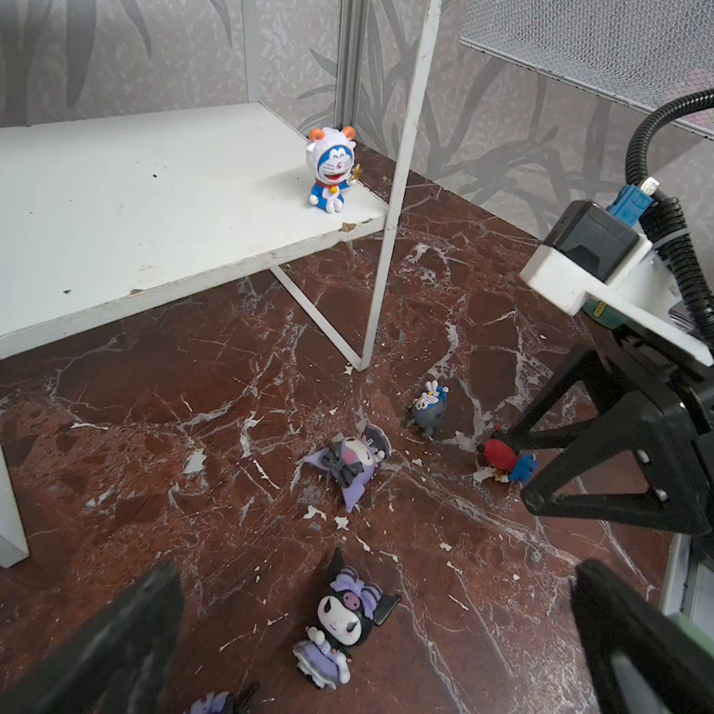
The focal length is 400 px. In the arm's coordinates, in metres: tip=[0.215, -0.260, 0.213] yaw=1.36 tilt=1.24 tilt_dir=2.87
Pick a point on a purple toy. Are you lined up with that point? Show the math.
Purple toy: at (354, 608)
Where the gripper would land if lowered straight down: (321, 695)
Offset right in the image: about 0.017 m
Offset up in the image: about 0.037 m
Image right, in the arm's axes = (cos(yaw), sin(yaw)) = (cos(1.36), sin(1.36)) = (0.209, 0.978)
Image up, in the arm's axes = (-sin(yaw), cos(yaw)) = (-0.978, 0.209)
Move = offset right * image right + offset up * image up = 0.017 * (0.209, 0.978) + 0.037 * (-0.978, 0.209) = (-0.033, 0.024) m
New position = tip + move = (0.215, -0.260) + (-0.033, 0.024) = (0.182, -0.236) m
Distance to move = sqrt((-0.033)^2 + 0.024^2) = 0.041 m
Lined up (within 0.02 m)? 0.041 >= 0.02, so no
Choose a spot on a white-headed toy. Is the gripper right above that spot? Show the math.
White-headed toy: at (330, 157)
Where the gripper would land if lowered straight down: (321, 695)
Offset right in the image: about -0.026 m (measured parallel to the ground, though from here the point appears right of the landing spot)
Offset up in the image: about 0.225 m
Image right, in the arm's axes = (cos(yaw), sin(yaw)) = (cos(1.36), sin(1.36)) = (0.209, 0.978)
Image up, in the arm's axes = (-sin(yaw), cos(yaw)) = (-0.978, 0.209)
Move = offset right * image right + offset up * image up = -0.026 * (0.209, 0.978) + 0.225 * (-0.978, 0.209) = (-0.225, 0.022) m
New position = tip + move = (0.215, -0.260) + (-0.225, 0.022) = (-0.010, -0.238) m
Distance to move = sqrt((-0.225)^2 + 0.022^2) = 0.226 m
Lined up (within 0.02 m)? 0.226 >= 0.02, so no
